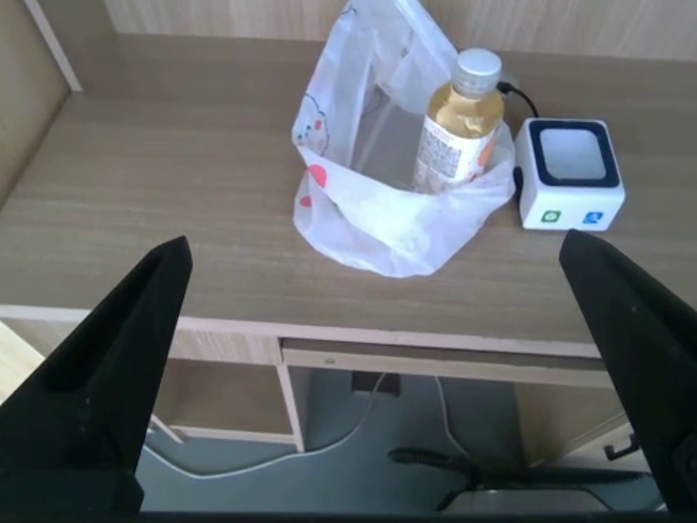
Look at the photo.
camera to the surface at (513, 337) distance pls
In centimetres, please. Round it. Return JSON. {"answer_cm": 45}
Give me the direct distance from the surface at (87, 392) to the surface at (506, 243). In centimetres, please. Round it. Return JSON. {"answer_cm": 49}
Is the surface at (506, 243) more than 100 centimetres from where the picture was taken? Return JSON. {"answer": false}
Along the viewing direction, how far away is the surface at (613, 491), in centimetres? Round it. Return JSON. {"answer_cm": 105}
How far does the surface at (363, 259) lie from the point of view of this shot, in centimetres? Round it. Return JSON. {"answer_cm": 44}
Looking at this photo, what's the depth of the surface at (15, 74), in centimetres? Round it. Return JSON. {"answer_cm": 53}
